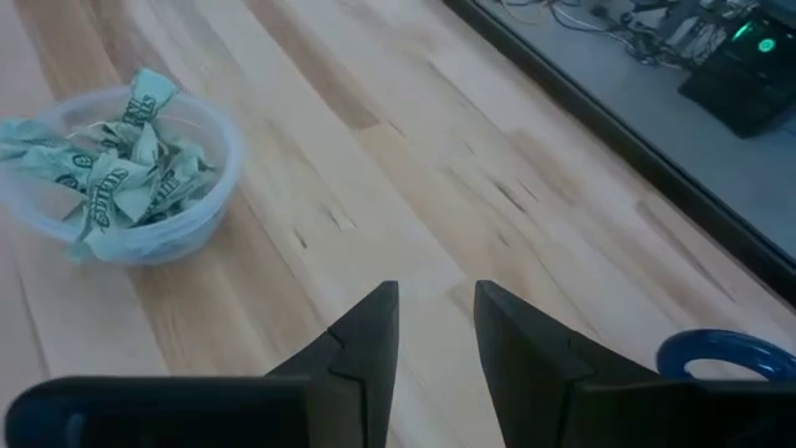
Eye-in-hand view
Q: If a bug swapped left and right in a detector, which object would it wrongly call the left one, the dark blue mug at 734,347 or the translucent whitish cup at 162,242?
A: the dark blue mug
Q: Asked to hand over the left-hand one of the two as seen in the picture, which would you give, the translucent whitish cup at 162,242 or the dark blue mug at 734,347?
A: the translucent whitish cup
